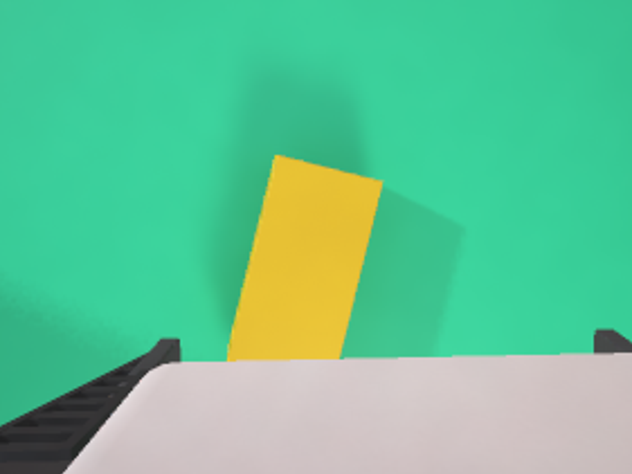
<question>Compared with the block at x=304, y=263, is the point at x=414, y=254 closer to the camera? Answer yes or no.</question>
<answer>no</answer>
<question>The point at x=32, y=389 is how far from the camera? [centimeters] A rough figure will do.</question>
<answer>23cm</answer>
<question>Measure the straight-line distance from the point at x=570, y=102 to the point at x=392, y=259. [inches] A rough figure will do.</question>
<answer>5in</answer>
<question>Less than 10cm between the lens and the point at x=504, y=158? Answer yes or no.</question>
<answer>no</answer>
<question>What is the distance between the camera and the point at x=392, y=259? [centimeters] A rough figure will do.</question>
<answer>24cm</answer>
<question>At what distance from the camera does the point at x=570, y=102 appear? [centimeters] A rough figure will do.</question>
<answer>24cm</answer>
